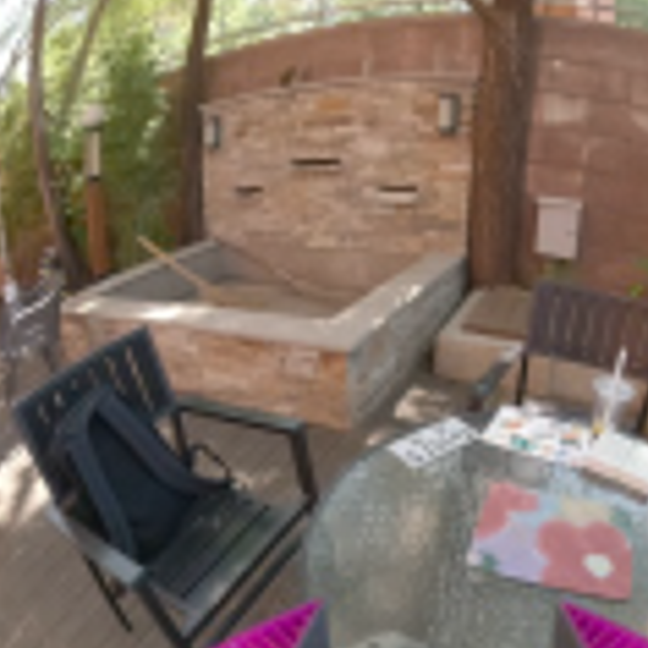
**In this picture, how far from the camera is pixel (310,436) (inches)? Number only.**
85.7

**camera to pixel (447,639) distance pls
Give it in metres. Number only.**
0.492

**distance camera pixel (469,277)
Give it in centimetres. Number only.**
354.5

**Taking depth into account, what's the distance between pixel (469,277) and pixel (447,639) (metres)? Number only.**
3.286

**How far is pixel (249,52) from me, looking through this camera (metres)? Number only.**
3.953

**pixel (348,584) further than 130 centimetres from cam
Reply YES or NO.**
NO.

